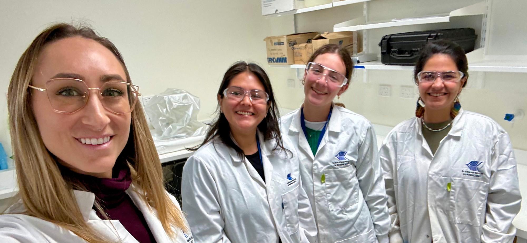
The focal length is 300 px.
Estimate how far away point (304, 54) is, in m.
2.750
